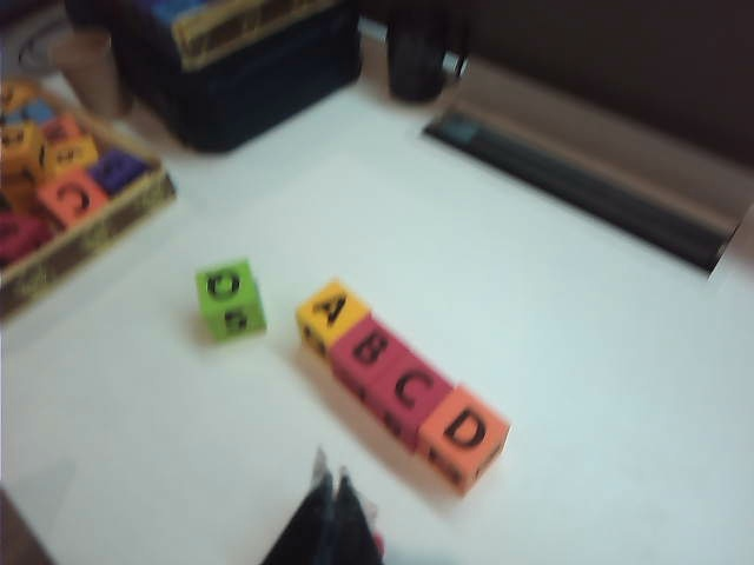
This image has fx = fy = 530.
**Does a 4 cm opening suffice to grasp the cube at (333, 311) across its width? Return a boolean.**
false

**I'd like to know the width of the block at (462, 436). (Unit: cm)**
Around 5.5 cm, I'd say.

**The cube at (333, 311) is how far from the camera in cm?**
About 47.3 cm.

